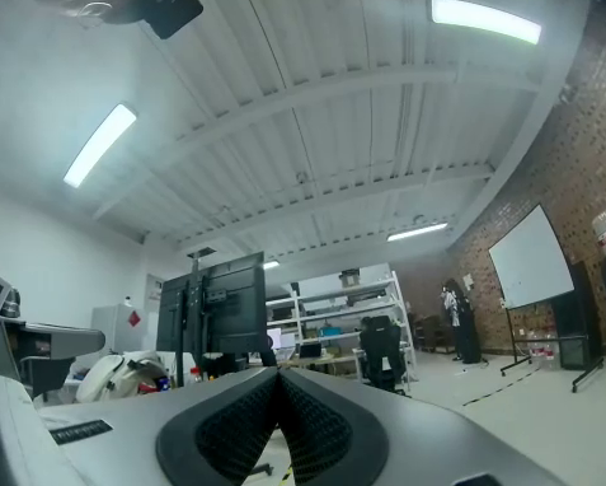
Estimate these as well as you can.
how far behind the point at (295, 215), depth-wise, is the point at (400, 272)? 1.83 m
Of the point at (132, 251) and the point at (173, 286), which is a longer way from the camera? the point at (132, 251)
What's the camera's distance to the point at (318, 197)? 2.93 m
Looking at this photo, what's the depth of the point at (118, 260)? 2.13 m
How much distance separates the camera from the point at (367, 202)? 3.26 m
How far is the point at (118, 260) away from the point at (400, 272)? 6.01 m
